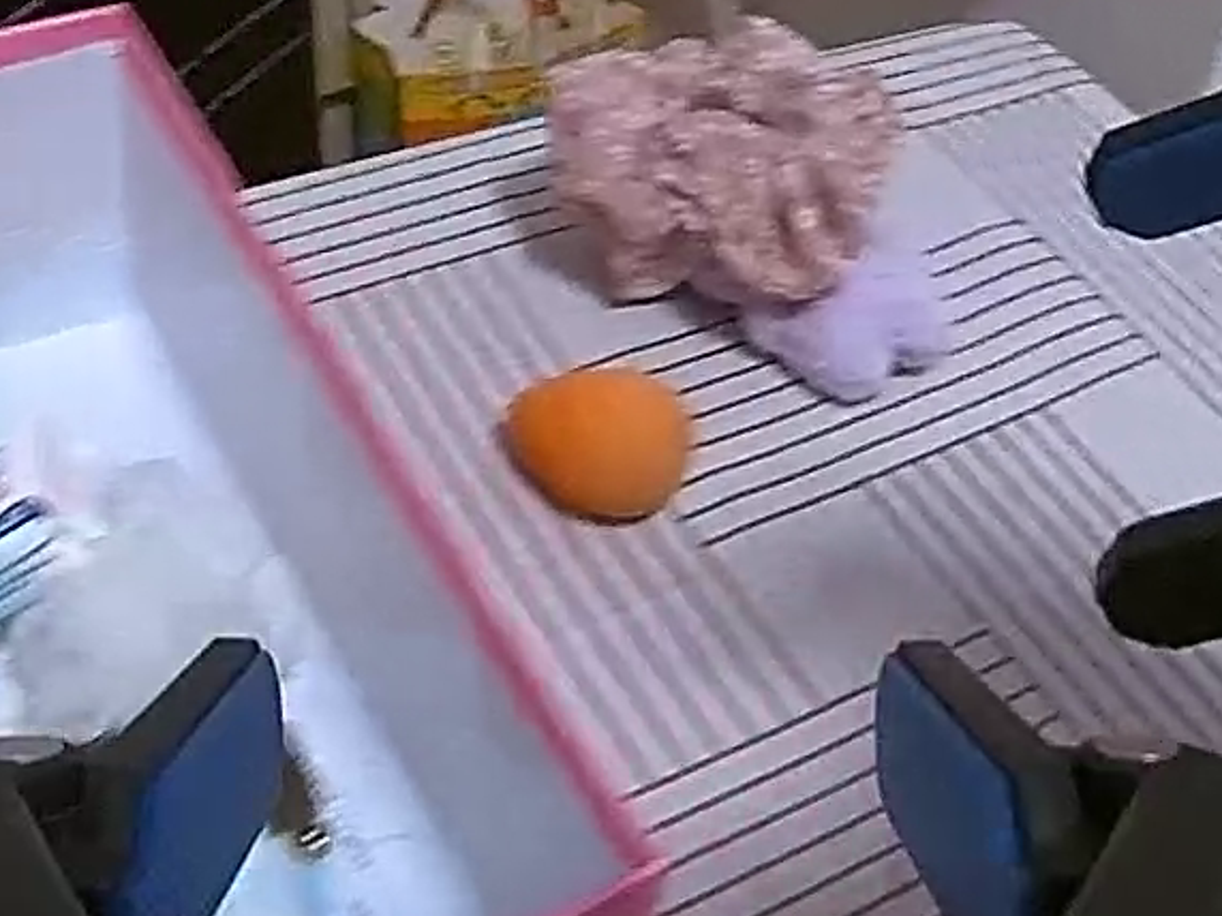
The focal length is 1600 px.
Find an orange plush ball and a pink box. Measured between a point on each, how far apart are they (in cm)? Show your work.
Orange plush ball: at (600, 441), depth ~ 42.2 cm
Pink box: at (459, 604), depth ~ 29.1 cm
Offset across the image ~ 3.5 cm
Depth offset = 42.2 - 29.1 = 13.1 cm
Straight-line distance = sqrt(offset across the image**2 + depth offset**2) = sqrt(3.5**2 + 13.1**2) = 13.6 cm
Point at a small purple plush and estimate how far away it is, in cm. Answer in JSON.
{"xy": [854, 317], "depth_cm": 47.2}
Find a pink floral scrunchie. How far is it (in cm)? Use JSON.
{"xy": [724, 176], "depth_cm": 46.2}
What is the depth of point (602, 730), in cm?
38.6
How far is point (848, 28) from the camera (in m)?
1.36
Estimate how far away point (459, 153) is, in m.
0.56
